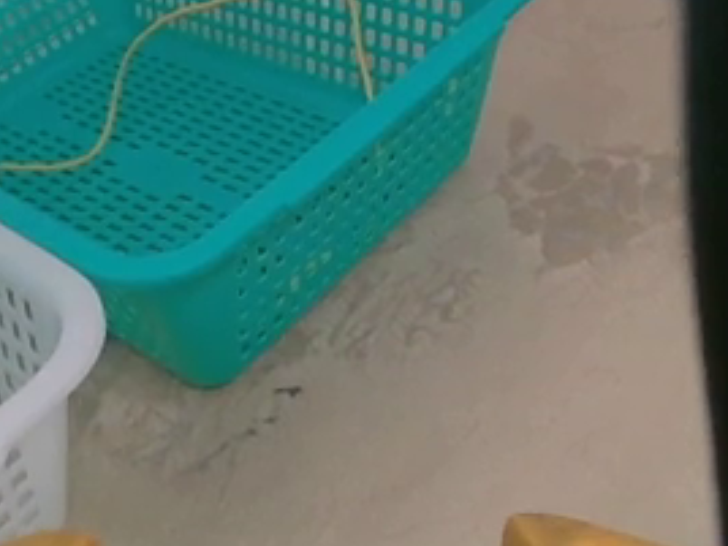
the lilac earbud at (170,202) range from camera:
not found
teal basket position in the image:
(243,283)
